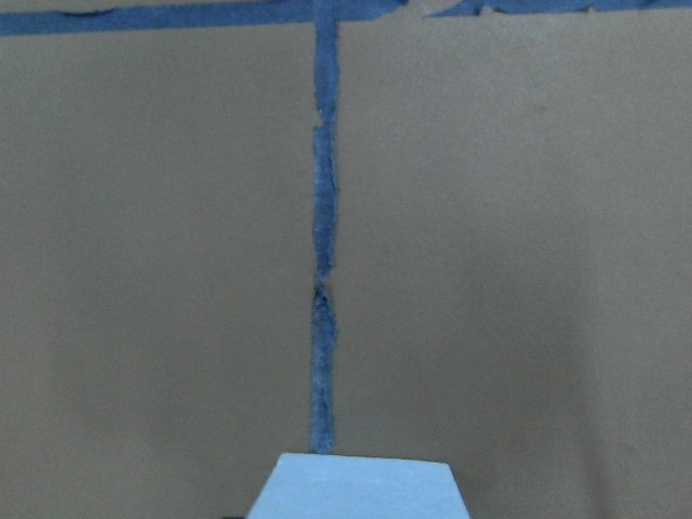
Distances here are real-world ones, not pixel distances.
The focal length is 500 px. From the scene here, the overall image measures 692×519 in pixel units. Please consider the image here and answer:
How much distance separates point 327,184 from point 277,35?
6.4cm

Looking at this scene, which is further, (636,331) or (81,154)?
(81,154)

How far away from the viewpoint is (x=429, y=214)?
0.618ft

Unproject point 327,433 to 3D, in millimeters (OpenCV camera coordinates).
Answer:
(-7, 64, 184)

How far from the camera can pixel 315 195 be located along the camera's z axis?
192 millimetres

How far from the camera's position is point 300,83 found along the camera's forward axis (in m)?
0.196

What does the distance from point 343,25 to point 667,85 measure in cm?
12.5

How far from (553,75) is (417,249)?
84 mm

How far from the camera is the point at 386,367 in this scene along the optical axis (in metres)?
0.185

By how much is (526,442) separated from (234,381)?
10.9 cm

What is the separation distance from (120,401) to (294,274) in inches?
3.24

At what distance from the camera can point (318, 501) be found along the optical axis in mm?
134

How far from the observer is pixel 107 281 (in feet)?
0.638

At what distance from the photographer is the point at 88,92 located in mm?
202

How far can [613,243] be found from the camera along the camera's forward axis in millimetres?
183

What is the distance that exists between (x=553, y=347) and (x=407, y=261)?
61 millimetres

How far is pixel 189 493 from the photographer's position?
18.5 centimetres

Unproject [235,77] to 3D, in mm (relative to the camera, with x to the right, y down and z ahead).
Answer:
(-45, -72, 198)

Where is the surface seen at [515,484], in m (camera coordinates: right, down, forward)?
(0.060, 0.081, 0.178)

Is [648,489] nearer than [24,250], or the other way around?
[648,489]
